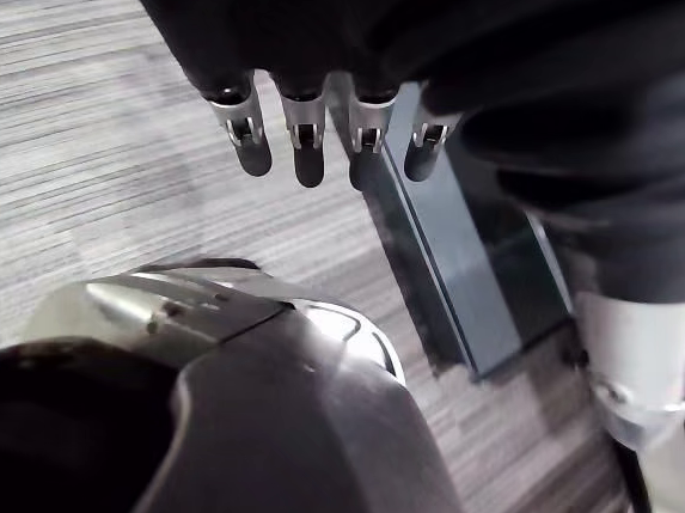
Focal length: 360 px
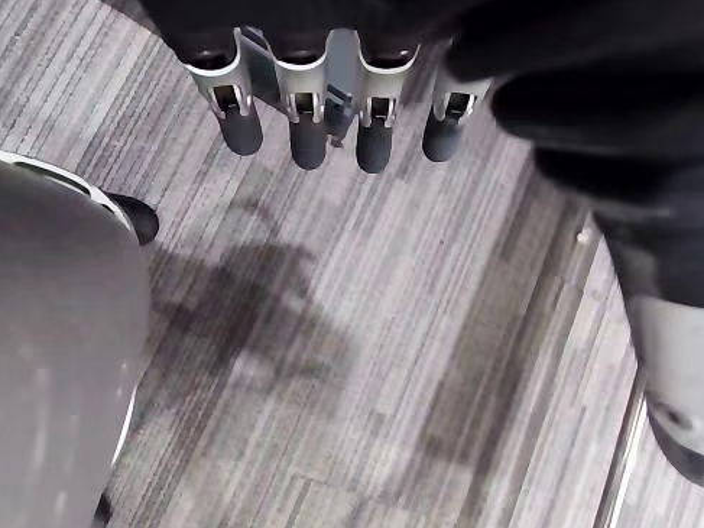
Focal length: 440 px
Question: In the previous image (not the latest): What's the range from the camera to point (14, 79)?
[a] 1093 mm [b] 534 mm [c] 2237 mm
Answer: [b]

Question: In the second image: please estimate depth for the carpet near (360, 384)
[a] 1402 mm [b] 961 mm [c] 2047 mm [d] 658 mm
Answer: [d]

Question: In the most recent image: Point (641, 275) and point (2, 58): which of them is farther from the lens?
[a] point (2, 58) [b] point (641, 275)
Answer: [a]

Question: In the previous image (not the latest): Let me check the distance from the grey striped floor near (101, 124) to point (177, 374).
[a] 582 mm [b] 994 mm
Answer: [a]

